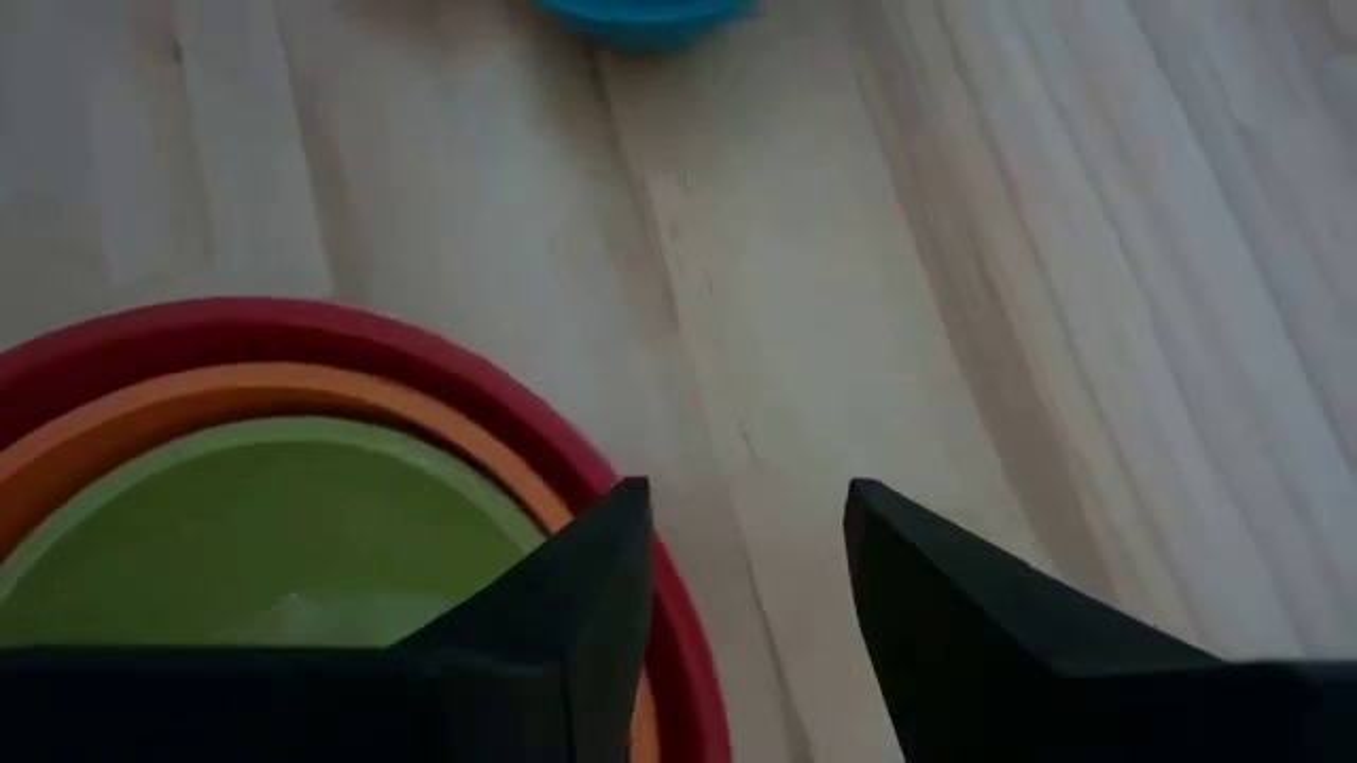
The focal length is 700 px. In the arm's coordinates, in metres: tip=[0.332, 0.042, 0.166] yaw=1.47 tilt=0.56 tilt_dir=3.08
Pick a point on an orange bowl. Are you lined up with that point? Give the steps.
Orange bowl: pixel (200, 399)
Where the gripper would land: (719, 516)
Offset right in the image ≈ -0.146 m
Offset up in the image ≈ 0.028 m
Image right, in the arm's axes = (cos(yaw), sin(yaw)) = (cos(1.47), sin(1.47)) = (0.101, 0.995)
Image up, in the arm's axes = (-sin(yaw), cos(yaw)) = (-0.995, 0.101)
Move = offset right * image right + offset up * image up = -0.146 * (0.101, 0.995) + 0.028 * (-0.995, 0.101) = (-0.043, -0.142) m
New position = tip + move = (0.332, 0.042) + (-0.043, -0.142) = (0.289, -0.100) m
Distance to move = sqrt((-0.043)^2 + (-0.142)^2) = 0.148 m
Lined up (within 0.02 m)? 0.148 >= 0.02, so no
